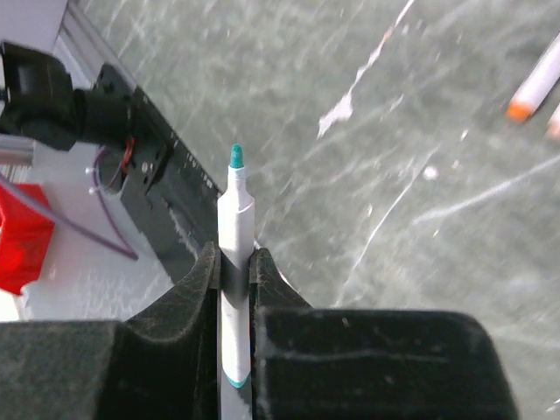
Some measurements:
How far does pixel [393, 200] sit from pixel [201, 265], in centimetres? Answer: 18 cm.
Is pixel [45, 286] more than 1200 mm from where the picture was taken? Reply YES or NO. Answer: NO.
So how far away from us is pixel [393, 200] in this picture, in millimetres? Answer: 258 mm.
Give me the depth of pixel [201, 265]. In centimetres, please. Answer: 12 cm.
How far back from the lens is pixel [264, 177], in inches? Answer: 13 in.
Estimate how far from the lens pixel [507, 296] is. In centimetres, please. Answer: 22 cm.
